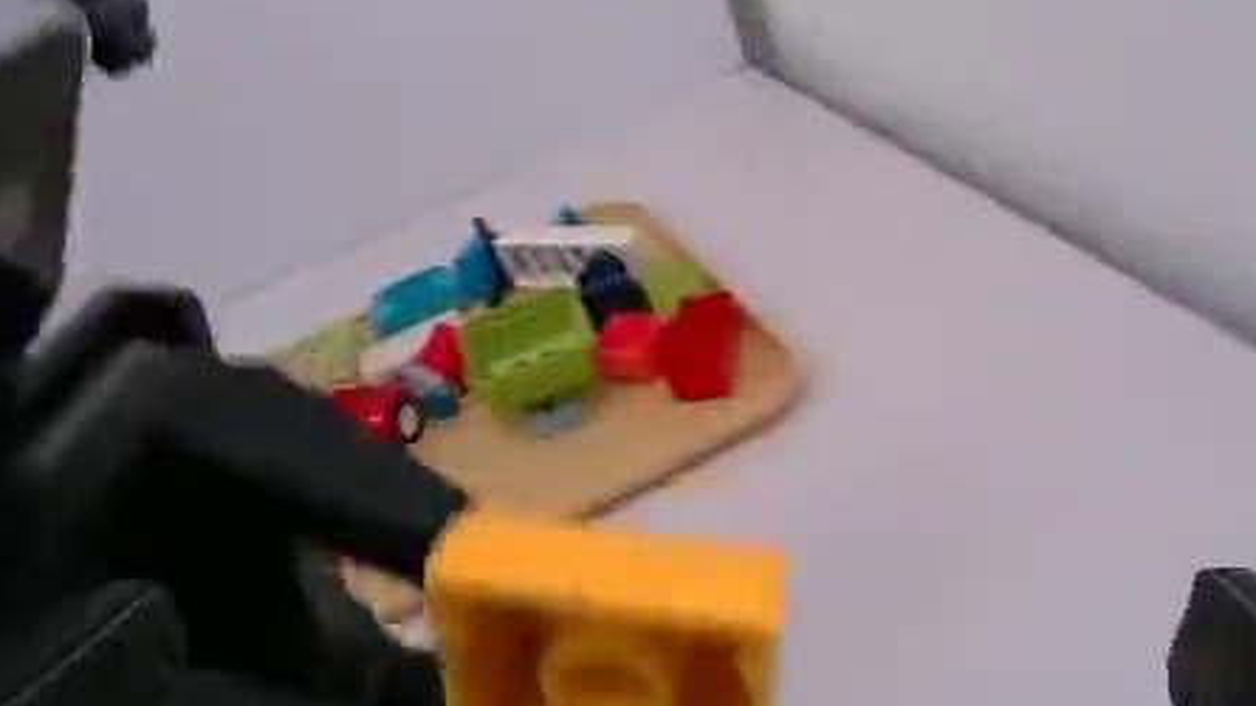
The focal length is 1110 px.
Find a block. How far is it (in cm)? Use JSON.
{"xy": [611, 673], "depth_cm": 10.6}
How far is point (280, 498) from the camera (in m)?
0.138
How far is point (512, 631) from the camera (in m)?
0.107
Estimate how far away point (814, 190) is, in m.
0.732
